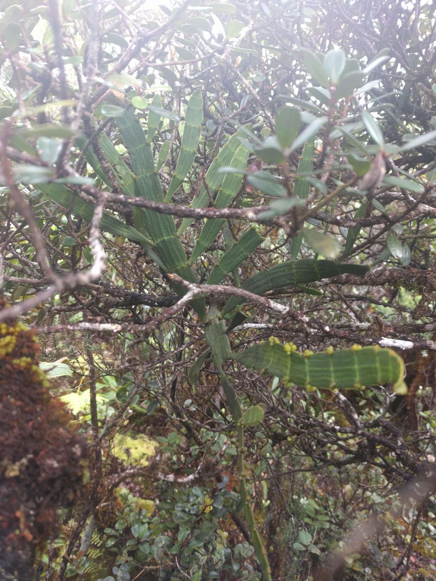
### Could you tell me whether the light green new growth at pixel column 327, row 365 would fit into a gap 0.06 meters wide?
yes

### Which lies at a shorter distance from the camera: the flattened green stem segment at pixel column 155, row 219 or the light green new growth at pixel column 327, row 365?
the light green new growth

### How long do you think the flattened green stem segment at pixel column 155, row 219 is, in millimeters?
approximately 253 millimeters

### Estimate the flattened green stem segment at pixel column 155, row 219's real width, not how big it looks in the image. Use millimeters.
approximately 30 millimeters

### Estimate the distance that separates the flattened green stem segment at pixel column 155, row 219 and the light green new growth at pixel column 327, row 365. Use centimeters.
approximately 24.9 centimeters

